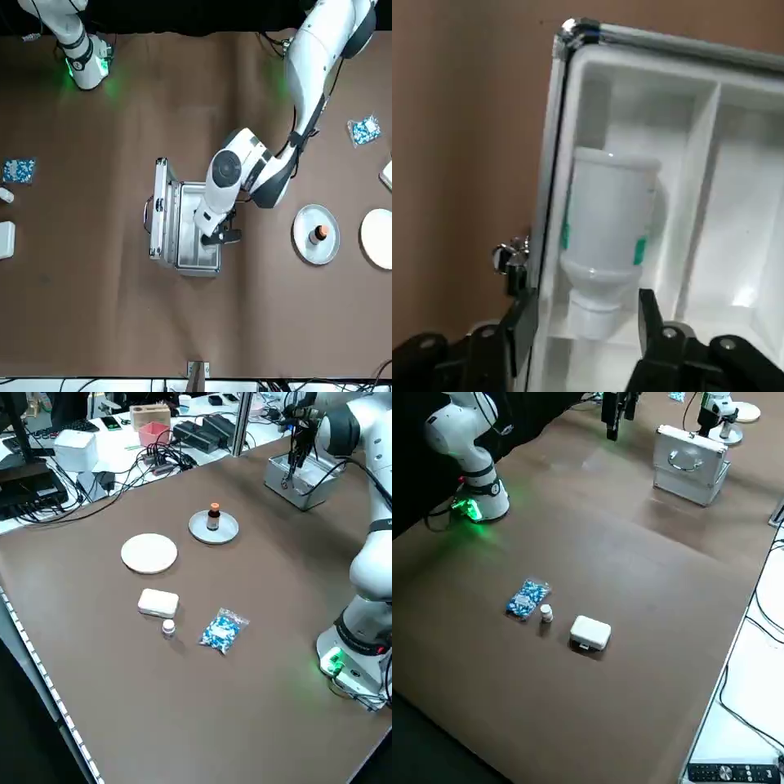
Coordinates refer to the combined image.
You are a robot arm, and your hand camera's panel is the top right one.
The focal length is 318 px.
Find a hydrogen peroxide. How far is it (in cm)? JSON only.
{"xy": [608, 221], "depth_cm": 15.1}
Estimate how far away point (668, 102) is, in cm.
18.2
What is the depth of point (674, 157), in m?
0.188
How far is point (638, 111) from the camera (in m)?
0.182
